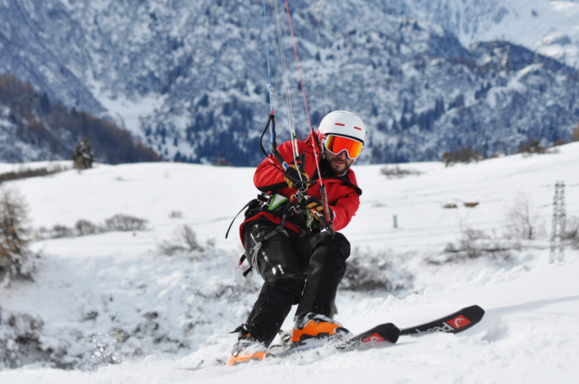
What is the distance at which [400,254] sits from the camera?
892 inches

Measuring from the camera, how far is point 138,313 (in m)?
18.8

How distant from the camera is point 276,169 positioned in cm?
473

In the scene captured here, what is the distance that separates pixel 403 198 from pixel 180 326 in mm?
19410

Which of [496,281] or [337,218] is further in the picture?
[496,281]

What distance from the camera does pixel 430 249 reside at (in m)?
22.8

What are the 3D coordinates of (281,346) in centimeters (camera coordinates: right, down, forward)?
(-6, 127, 397)

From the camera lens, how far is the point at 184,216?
31.3 metres

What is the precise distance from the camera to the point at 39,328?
17356 mm

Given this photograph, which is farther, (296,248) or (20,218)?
(20,218)

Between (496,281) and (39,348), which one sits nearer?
(496,281)

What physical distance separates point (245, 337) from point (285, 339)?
0.39 meters

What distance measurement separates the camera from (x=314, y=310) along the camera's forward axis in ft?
13.2

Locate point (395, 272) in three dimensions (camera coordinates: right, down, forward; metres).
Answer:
(4.74, 3.62, 21.66)

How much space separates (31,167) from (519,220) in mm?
58271

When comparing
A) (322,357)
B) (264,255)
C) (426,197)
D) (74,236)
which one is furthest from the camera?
(426,197)

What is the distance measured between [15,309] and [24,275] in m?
1.98

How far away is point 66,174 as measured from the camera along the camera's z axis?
47816 millimetres

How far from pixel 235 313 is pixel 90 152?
2148 inches

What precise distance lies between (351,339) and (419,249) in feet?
66.8

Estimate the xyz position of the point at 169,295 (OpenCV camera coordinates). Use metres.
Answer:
(-4.92, 4.25, 19.58)

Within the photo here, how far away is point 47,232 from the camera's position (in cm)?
2735

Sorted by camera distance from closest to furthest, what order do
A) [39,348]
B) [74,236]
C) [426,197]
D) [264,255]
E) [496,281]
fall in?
[264,255] → [496,281] → [39,348] → [74,236] → [426,197]
